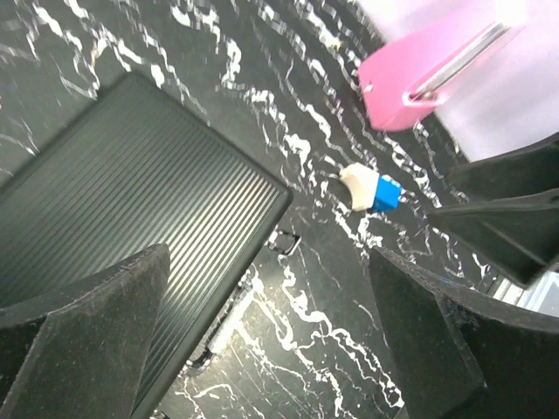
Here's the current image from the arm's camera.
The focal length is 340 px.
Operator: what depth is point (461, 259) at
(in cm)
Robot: 53.3
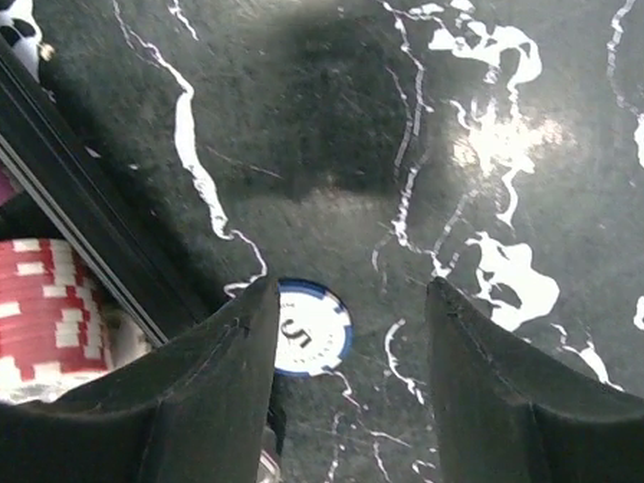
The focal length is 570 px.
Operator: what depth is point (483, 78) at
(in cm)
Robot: 15.4
